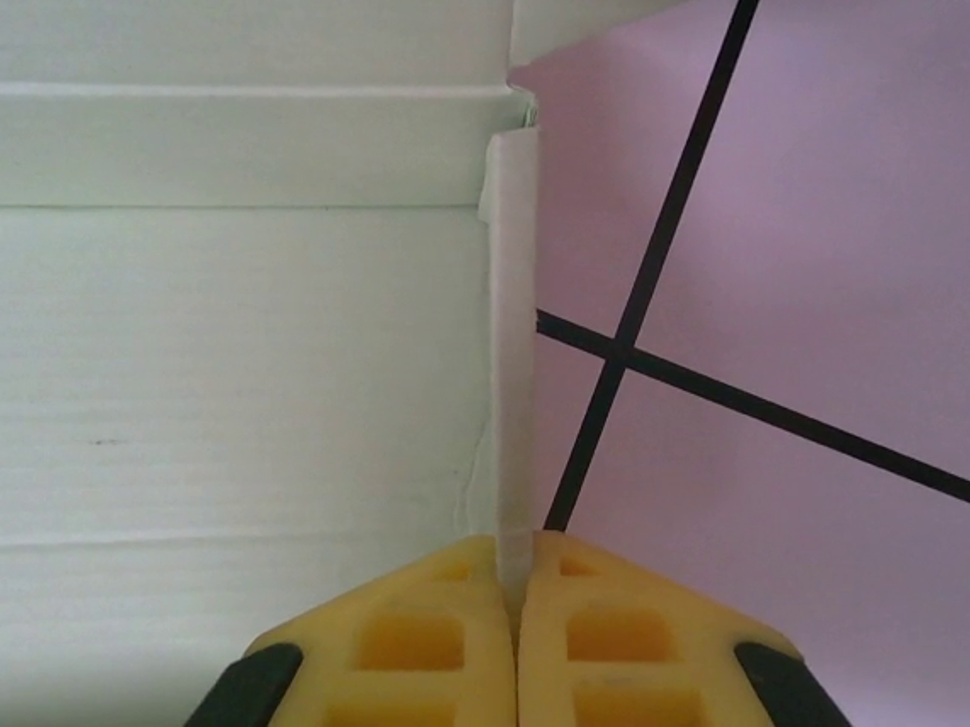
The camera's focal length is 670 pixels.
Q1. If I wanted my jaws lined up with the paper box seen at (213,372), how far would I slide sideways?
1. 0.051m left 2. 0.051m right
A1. 1. 0.051m left

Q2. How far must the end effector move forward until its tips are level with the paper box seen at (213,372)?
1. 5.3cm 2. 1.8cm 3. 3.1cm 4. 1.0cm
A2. 3. 3.1cm

